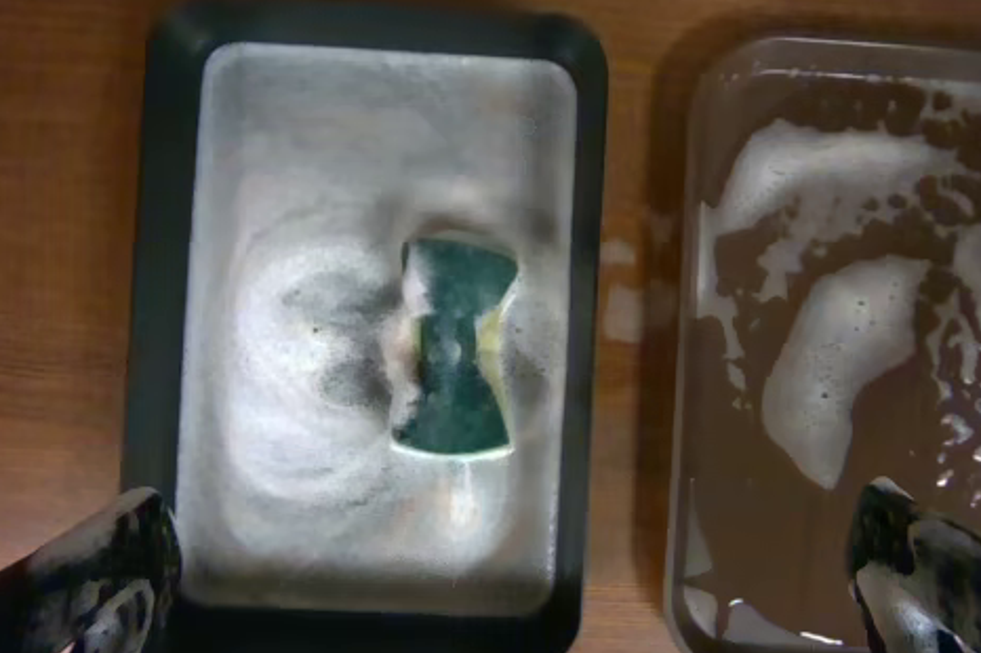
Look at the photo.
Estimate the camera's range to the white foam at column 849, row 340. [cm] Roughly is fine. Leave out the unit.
32
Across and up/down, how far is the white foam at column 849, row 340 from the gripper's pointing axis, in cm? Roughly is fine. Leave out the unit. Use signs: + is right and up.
(16, -9)
